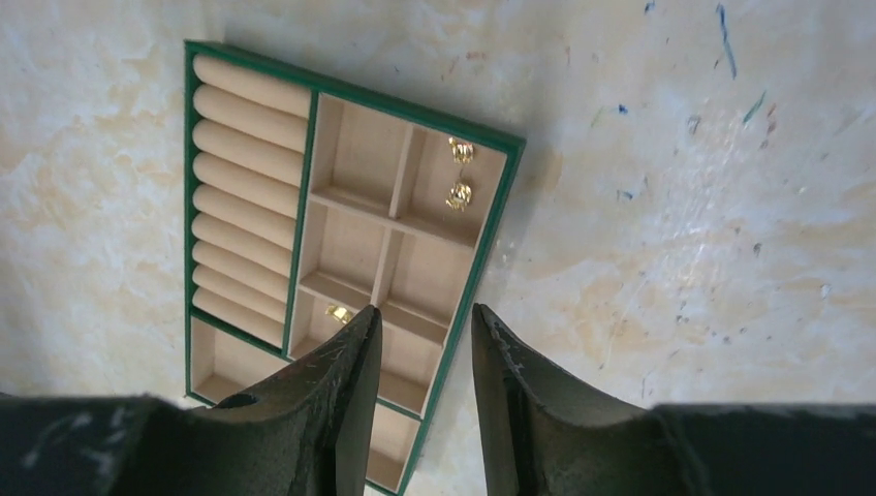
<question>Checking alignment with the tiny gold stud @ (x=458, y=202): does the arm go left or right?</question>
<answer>right</answer>
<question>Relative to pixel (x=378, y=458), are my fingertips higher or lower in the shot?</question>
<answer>higher</answer>
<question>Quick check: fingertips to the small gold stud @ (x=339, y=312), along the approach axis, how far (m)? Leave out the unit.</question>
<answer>0.05</answer>
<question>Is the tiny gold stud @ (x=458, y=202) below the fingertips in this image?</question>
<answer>no</answer>
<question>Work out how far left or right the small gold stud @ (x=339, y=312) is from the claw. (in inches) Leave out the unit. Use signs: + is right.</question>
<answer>-2</answer>
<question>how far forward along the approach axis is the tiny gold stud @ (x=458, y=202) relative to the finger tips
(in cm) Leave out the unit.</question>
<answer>7</answer>
